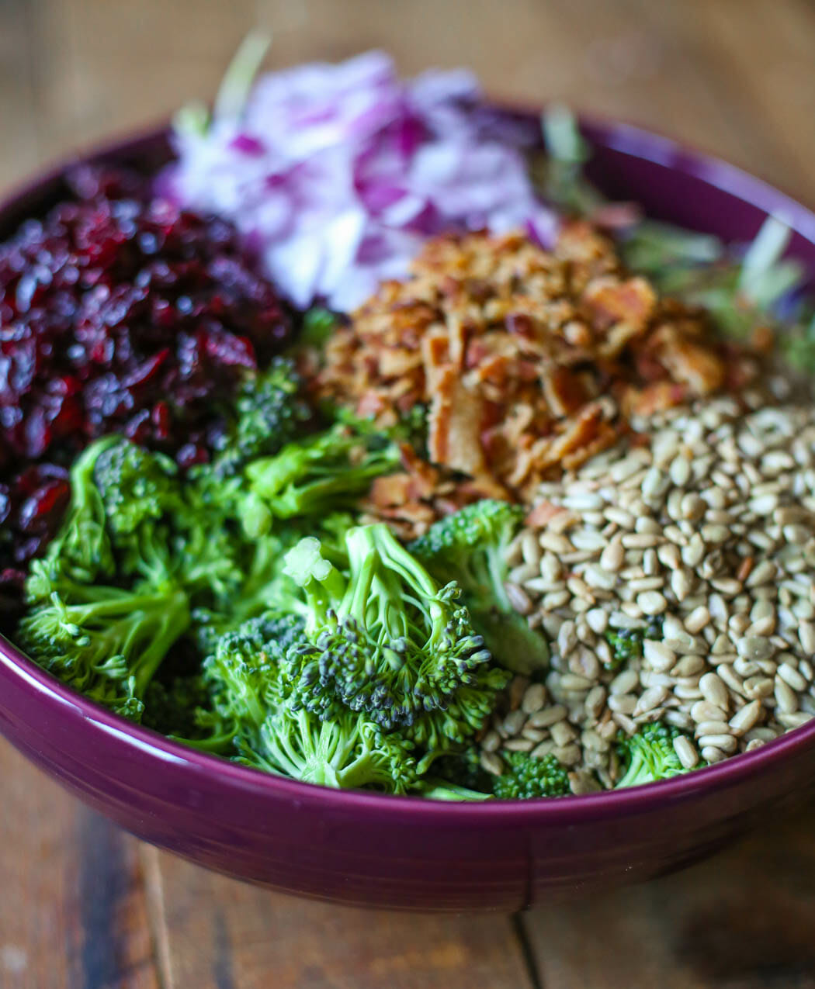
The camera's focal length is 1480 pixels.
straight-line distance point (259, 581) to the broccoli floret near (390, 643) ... 2.3 inches.
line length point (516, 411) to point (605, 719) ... 3.7 inches.
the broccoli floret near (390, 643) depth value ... 14.1 inches.
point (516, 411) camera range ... 16.5 inches.
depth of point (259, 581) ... 15.8 inches.
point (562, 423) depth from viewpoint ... 16.4 inches.
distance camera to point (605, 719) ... 14.7 inches.
